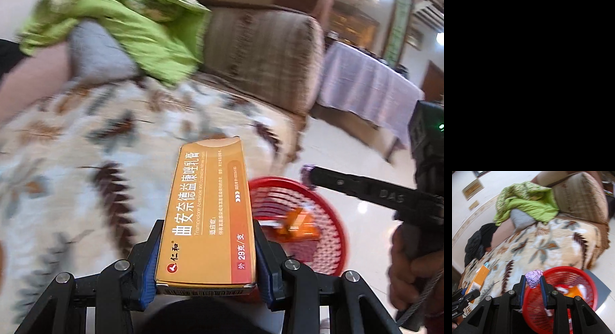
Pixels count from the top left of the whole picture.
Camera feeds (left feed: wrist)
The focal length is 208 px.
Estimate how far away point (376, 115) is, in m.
1.316
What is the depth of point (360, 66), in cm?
119.9
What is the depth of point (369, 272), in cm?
64.2
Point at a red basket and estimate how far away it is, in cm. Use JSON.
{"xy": [330, 216], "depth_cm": 31.0}
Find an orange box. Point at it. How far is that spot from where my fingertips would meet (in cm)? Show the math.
Where the fingertips would meet: pixel (207, 226), depth ≈ 13.1 cm
Orange box: pixel (208, 216), depth ≈ 10.5 cm
Ahead = object depth - fingertip depth = 10.5 - 13.1 = -2.6 cm
Right of the fingertips ≈ 0.1 cm
Down from the fingertips ≈ -1.2 cm
Straight-line distance = sqrt(ahead^2 + right^2 + down^2) = sqrt((-2.6)^2 + 0.1^2 + (-1.2)^2) = 2.9 cm
